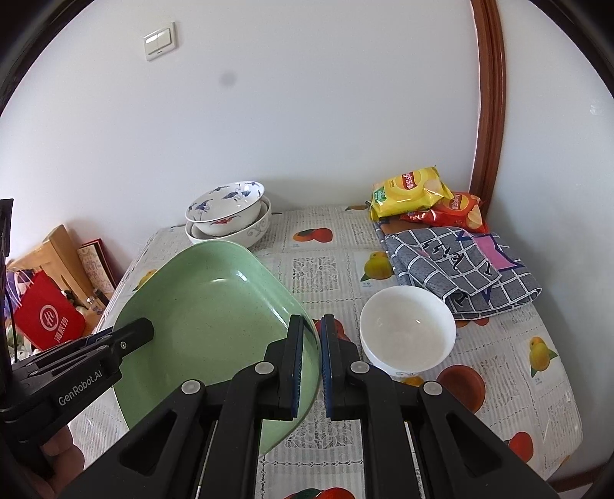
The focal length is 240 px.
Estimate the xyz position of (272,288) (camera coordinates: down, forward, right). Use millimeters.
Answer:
(16, 141, -24)

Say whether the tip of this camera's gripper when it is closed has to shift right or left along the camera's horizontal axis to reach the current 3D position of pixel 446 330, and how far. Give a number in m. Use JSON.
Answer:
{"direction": "right", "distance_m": 0.166}

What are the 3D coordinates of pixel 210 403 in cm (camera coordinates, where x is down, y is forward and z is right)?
(4.5, 6.0, -3.2)

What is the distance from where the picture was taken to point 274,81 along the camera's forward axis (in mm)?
402

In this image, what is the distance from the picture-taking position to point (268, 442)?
0.322 feet

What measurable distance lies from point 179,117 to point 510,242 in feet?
2.98

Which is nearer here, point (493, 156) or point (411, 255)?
point (411, 255)

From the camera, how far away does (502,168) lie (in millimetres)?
449

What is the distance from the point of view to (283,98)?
0.43 metres

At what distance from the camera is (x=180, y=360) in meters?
0.13

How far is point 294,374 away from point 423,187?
46.8 cm

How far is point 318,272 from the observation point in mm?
417

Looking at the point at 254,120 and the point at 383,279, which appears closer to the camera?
the point at 383,279

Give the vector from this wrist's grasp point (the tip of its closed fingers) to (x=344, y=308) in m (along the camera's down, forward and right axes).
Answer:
(0.034, 0.227, 0.049)

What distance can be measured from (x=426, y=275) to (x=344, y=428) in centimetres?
23.0

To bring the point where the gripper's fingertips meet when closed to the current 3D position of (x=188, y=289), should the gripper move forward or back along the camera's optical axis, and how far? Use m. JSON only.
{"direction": "forward", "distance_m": 0.021}

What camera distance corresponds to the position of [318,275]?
1.352 ft

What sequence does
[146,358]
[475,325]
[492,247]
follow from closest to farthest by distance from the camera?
[146,358] < [475,325] < [492,247]

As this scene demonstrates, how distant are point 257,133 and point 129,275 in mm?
467

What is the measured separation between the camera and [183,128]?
0.45 meters

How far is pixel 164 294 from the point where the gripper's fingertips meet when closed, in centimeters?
10.8

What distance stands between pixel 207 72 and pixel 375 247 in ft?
1.78

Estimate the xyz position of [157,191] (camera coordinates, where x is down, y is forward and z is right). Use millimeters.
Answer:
(-199, 542, -433)

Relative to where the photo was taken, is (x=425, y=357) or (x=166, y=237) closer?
(x=425, y=357)

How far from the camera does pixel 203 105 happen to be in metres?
0.42

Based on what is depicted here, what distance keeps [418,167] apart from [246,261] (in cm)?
57.2

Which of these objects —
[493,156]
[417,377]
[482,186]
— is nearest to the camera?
[417,377]
